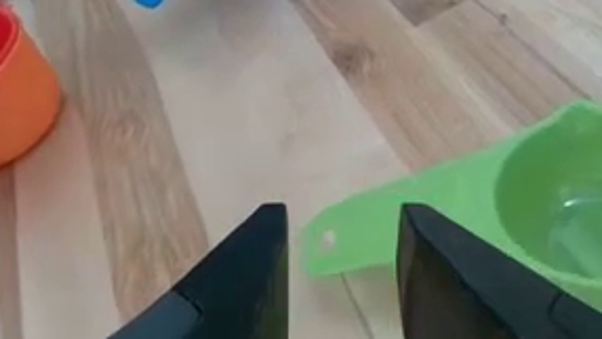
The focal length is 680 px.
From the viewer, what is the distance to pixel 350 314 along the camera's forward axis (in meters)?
0.25

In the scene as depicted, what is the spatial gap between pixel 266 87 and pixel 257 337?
281 mm

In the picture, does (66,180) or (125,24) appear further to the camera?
(125,24)

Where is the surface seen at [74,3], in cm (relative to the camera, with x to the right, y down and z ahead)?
(-16.0, -11.8, 47.1)

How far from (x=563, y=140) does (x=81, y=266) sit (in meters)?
0.21

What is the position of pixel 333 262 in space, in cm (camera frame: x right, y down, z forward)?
(1.1, 3.2, 24.1)

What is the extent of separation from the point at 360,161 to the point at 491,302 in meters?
0.22

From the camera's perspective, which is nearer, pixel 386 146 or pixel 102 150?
pixel 386 146

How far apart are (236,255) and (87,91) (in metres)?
0.34

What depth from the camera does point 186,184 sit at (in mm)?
320

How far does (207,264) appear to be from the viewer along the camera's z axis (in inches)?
3.27

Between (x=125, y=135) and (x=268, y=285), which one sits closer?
(x=268, y=285)

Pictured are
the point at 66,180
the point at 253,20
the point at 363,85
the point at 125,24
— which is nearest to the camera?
the point at 363,85

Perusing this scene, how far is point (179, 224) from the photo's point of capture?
0.30m

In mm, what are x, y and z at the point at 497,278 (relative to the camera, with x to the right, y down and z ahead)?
(22, 12, 79)

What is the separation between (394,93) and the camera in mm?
314

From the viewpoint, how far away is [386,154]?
0.958 feet

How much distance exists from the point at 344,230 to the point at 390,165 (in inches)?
2.06

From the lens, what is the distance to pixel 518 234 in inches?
8.78

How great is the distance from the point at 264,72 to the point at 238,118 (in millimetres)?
32

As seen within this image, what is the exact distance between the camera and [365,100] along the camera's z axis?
31.7 centimetres

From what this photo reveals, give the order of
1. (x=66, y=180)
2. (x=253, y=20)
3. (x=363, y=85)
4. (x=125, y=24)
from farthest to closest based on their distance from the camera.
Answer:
(x=125, y=24) → (x=253, y=20) → (x=66, y=180) → (x=363, y=85)

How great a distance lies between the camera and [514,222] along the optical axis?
0.739ft
